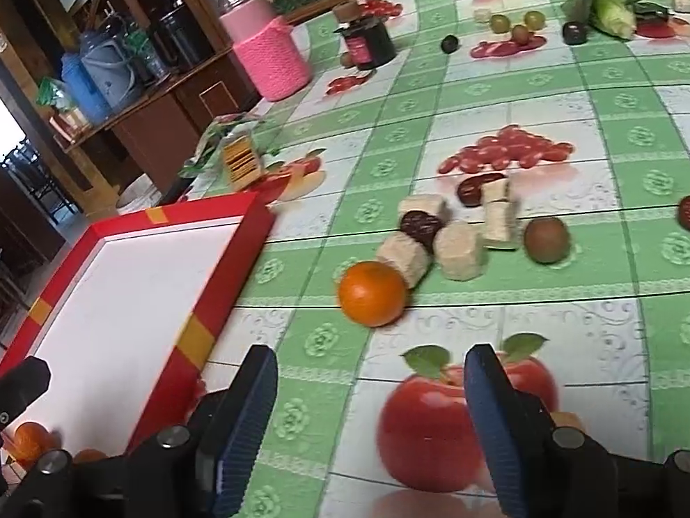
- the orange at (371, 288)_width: 4 centimeters
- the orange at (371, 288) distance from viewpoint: 21 centimeters
